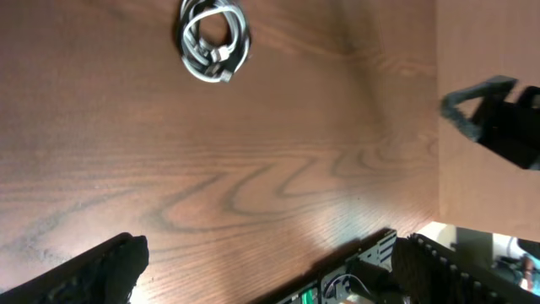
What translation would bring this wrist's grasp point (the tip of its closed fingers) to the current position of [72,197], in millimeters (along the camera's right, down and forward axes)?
(-191, 9, 165)

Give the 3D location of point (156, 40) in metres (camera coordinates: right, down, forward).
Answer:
(-0.131, -0.126, 0.308)

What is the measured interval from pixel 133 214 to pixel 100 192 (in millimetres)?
42

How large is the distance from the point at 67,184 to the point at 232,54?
0.229 m

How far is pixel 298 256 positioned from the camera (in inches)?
18.49

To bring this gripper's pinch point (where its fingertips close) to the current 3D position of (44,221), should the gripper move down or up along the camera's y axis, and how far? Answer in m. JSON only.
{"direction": "down", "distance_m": 0.029}

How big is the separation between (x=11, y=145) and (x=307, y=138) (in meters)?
0.377

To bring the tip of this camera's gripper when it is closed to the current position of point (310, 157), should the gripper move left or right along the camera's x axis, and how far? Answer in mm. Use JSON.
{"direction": "right", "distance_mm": 69}

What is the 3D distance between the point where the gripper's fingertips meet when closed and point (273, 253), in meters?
0.360

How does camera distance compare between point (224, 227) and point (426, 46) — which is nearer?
point (224, 227)

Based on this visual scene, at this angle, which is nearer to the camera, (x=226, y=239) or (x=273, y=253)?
(x=226, y=239)

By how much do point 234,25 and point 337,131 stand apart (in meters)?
0.285

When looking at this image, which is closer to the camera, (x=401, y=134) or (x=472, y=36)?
(x=401, y=134)

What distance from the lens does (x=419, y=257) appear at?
0.290ft

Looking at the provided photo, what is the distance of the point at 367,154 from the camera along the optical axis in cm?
60.9

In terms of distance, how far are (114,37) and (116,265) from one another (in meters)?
0.274

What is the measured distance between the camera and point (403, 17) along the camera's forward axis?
27.99 inches

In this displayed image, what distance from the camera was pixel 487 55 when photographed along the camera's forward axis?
767 millimetres

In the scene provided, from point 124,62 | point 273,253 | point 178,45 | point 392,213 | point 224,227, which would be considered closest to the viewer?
point 124,62

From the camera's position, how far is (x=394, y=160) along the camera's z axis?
0.695 metres

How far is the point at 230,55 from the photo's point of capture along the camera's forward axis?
34.5 cm

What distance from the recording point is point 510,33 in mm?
724

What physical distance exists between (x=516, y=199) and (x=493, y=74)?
357 millimetres

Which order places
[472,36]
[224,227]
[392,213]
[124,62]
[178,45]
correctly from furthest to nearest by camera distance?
[472,36]
[392,213]
[224,227]
[178,45]
[124,62]

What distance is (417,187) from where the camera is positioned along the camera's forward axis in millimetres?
796

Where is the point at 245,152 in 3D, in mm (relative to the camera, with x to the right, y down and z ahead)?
(-38, 0, 392)

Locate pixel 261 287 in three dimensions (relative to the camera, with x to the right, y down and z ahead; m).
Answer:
(-0.017, 0.206, 0.417)
